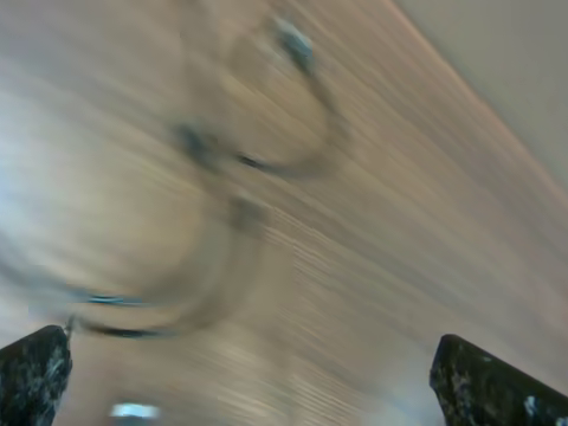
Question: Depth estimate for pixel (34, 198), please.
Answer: 7.3 in, roughly.

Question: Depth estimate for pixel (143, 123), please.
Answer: 8.7 in, roughly.

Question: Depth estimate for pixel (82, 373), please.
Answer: 7.2 in, roughly.

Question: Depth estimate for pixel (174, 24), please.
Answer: 9.6 in, roughly.

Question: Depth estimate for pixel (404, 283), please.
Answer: 12.7 in, roughly.

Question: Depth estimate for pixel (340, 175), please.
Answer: 11.9 in, roughly.

